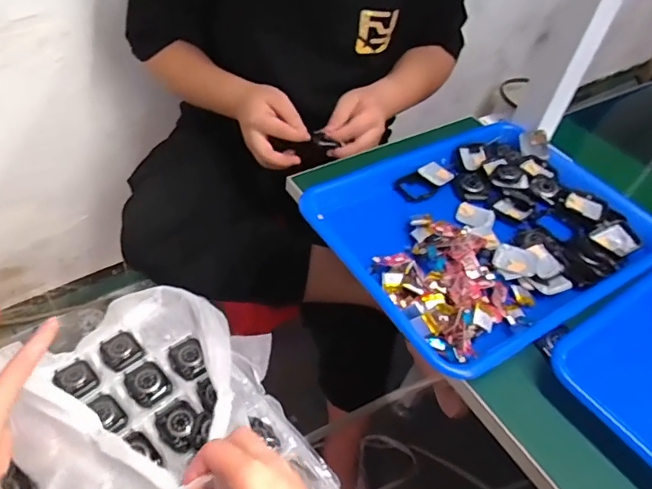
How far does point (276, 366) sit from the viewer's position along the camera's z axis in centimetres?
114.0

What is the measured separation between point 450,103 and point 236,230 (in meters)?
1.145

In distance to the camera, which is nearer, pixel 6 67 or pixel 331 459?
pixel 6 67

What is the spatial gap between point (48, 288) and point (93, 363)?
29.41 inches

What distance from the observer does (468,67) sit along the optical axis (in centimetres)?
164.2

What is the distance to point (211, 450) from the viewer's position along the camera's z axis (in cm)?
36.7

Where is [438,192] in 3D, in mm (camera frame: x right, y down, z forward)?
(127, -59, 583)

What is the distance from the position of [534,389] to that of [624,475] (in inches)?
3.28

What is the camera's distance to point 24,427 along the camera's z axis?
398 mm

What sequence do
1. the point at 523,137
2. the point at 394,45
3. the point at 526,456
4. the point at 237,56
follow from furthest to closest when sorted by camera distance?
the point at 394,45
the point at 237,56
the point at 523,137
the point at 526,456

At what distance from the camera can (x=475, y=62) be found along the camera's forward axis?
160.7cm

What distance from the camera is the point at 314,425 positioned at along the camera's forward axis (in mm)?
1128

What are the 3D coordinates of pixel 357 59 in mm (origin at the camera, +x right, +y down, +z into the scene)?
(47, -281, 770)

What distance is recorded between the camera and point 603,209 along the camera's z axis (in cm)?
56.9

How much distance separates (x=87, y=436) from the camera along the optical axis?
0.393 metres

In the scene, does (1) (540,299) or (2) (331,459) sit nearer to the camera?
(1) (540,299)

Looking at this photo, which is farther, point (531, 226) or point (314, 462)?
point (531, 226)

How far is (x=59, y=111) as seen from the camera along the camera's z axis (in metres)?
0.890

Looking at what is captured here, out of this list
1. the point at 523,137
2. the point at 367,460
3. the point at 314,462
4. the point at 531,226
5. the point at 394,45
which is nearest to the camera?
the point at 314,462

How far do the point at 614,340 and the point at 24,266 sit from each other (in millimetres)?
1090

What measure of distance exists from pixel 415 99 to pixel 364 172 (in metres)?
0.246

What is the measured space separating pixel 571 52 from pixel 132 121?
2.594ft

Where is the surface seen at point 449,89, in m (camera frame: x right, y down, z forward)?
(0.410, -0.519, 1.722)
